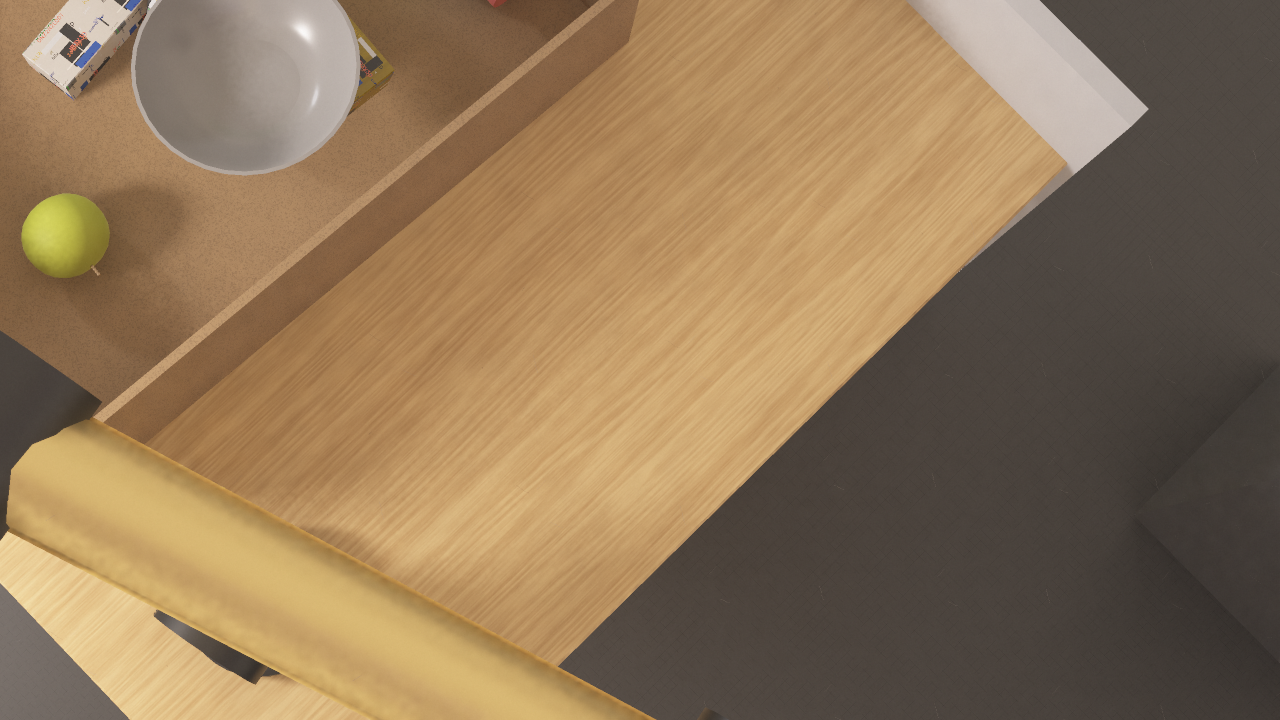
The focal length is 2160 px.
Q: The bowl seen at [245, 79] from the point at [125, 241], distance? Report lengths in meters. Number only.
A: 0.19
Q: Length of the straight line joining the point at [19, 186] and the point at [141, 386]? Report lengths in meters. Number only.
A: 0.28
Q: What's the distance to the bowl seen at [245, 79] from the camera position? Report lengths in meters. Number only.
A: 1.62
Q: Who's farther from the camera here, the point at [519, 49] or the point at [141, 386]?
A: point at [519, 49]
